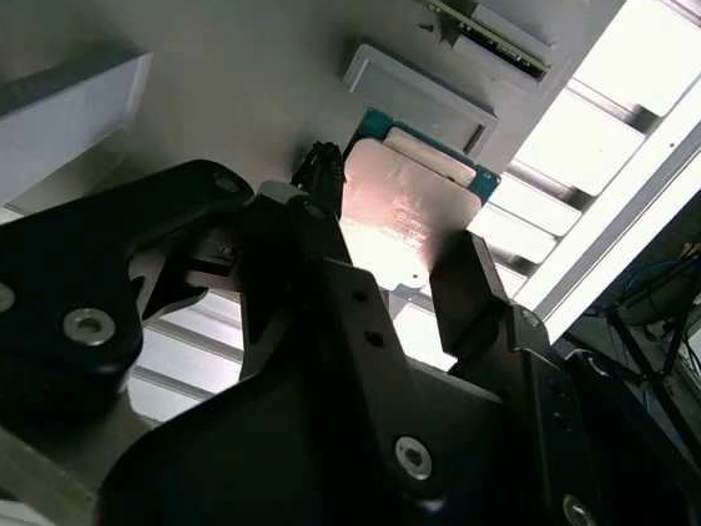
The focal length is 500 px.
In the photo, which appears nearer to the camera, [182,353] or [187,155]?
[187,155]

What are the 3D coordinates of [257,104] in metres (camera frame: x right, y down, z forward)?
(-0.036, -0.062, 0.191)

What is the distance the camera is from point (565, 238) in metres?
0.224

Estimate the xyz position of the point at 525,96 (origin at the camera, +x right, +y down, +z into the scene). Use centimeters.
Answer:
(6.6, -6.3, 18.2)

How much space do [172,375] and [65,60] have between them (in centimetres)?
17.2

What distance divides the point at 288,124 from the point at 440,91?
0.199 feet

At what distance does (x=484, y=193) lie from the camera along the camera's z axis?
0.483 ft

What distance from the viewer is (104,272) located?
7.7 centimetres

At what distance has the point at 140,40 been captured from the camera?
180 mm

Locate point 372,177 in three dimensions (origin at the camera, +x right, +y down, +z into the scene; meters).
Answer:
(0.006, -0.025, 0.144)

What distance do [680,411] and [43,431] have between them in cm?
106.7

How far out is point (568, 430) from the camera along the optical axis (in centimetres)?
8.5

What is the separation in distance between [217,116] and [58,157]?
0.062 m

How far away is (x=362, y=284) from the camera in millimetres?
93

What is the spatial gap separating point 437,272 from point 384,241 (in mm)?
20

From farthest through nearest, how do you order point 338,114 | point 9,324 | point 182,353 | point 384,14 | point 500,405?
point 182,353, point 338,114, point 384,14, point 500,405, point 9,324

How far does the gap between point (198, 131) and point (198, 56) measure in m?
0.029

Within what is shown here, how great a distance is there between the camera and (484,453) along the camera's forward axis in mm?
80

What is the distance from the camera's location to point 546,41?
0.563 feet

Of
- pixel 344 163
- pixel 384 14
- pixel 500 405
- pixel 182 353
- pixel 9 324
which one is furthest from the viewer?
pixel 182 353

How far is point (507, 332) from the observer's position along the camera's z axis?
0.116 metres

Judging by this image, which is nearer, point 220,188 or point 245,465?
point 245,465

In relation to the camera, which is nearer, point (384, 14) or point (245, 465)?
point (245, 465)
